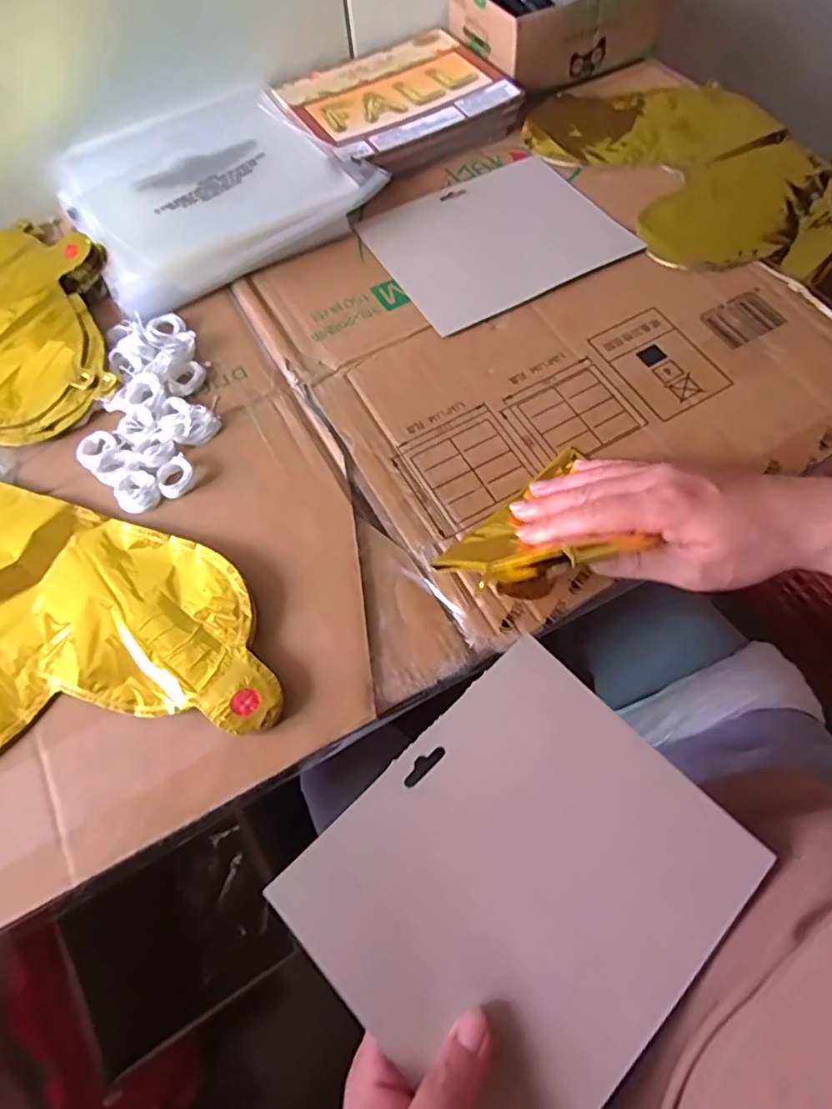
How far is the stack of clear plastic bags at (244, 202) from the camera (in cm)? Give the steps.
Edges: (111, 296), (385, 172)
Real size ≈ 26.6 cm
Apparent size = √((385 - 111)² + (296 - 172)²) = 301 px
Focal length ≈ 590 px
Distance from the camera = focal length · real size / apparent size = 590 · 26.6 / 301 = 52.1 cm
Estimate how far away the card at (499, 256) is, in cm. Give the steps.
Edges: (357, 228), (642, 251)
Real size ≈ 24.5 cm
Apparent size = √((642 - 357)² + (251 - 228)²) = 286 px
Distance from the camera = focal length · real size / apparent size = 590 · 24.5 / 286 = 50.5 cm
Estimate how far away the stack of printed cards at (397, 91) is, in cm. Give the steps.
Edges: (272, 91), (524, 99)
Real size ≈ 24.5 cm
Apparent size = √((524 - 272)² + (99 - 91)²) = 252 px
Distance from the camera = focal length · real size / apparent size = 590 · 24.5 / 252 = 57.4 cm
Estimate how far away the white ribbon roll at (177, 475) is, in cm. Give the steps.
Edges: (159, 491), (191, 465)
Real size ≈ 2.8 cm
Apparent size = √((191 - 159)² + (491 - 465)²) = 41 px
Distance from the camera = focal length · real size / apparent size = 590 · 2.8 / 41 = 40.3 cm
